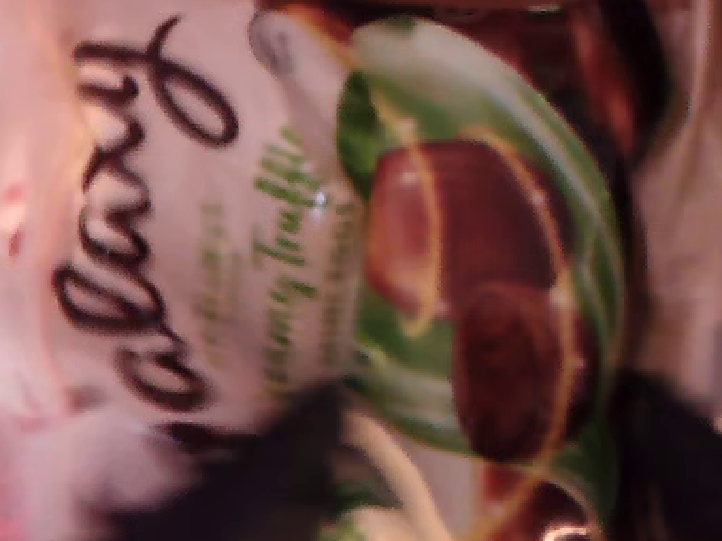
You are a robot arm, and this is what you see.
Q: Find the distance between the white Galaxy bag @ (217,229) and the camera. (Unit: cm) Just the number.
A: 11.5
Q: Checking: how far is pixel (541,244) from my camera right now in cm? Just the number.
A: 11.0
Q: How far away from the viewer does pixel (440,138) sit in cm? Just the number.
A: 11.3
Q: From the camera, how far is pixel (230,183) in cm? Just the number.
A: 11.6
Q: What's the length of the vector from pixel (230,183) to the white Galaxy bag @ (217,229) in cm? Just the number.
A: 0.6
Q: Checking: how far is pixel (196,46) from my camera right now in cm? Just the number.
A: 12.0
